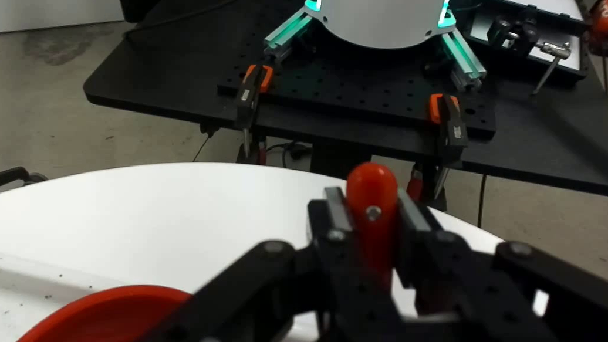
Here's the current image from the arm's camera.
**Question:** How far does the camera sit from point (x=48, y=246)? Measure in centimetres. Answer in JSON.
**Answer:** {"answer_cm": 35.6}

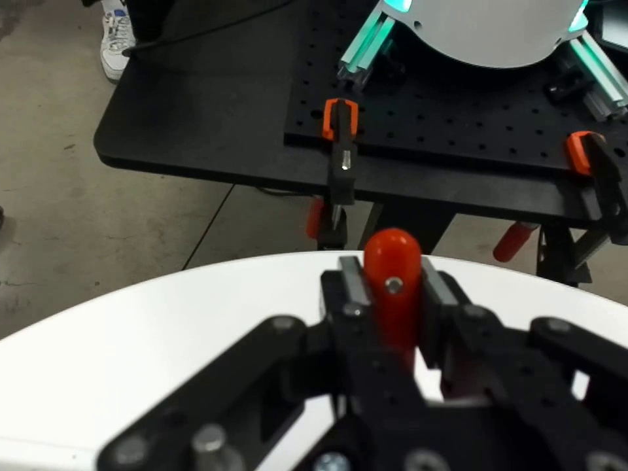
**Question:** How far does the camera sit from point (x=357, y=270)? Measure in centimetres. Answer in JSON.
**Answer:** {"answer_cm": 15.8}

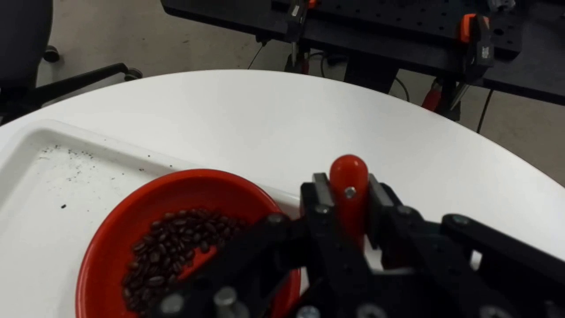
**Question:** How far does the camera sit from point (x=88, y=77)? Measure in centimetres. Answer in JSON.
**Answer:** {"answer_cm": 116.0}

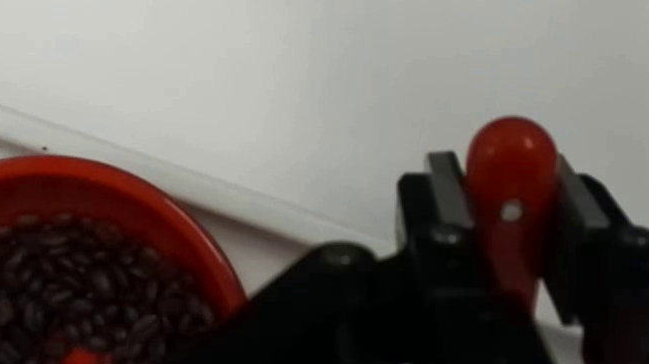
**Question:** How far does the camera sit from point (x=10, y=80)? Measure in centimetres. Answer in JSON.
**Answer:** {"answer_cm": 33.5}

